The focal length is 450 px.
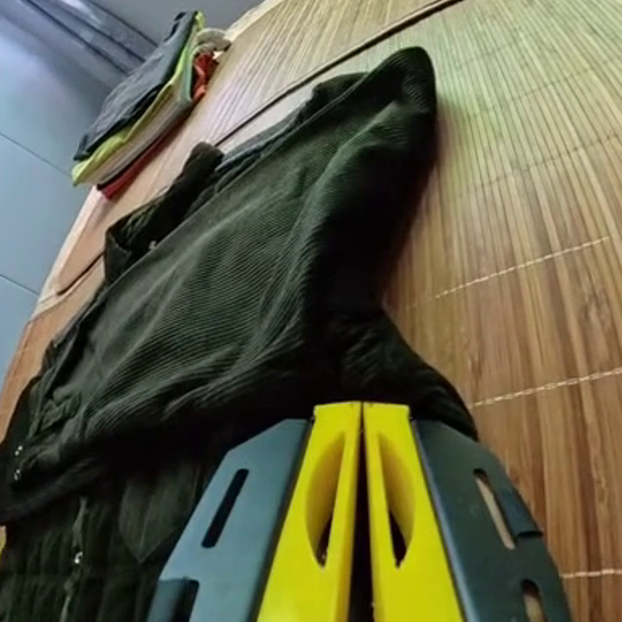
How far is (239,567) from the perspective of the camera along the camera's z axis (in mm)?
69

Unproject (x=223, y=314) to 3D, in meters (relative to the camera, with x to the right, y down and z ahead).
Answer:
(-0.041, 0.001, 0.216)

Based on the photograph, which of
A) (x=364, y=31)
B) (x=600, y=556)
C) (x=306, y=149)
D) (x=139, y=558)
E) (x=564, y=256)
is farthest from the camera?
(x=364, y=31)

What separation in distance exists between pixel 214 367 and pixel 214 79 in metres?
0.703

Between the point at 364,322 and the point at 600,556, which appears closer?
the point at 600,556

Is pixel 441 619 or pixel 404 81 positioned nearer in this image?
pixel 441 619

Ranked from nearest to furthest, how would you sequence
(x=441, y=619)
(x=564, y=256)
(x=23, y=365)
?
(x=441, y=619), (x=564, y=256), (x=23, y=365)

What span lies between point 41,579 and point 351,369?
0.318 meters

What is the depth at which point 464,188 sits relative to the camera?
0.189m

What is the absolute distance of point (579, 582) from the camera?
8.4cm

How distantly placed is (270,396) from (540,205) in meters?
0.122

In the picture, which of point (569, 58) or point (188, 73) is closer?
point (569, 58)

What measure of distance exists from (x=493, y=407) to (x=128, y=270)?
32.7 centimetres

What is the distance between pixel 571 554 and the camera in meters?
0.089

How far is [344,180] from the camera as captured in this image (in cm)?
19.0

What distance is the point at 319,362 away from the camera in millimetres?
151

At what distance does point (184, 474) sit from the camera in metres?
0.197

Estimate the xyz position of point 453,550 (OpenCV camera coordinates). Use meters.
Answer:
(0.025, 0.041, 0.068)

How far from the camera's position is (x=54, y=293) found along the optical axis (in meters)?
0.760

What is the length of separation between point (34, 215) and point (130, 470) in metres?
1.516

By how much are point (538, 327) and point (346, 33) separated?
15.35 inches

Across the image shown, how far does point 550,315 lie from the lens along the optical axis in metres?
0.131

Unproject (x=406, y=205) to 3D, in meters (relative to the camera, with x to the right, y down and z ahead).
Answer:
(0.043, -0.050, 0.209)
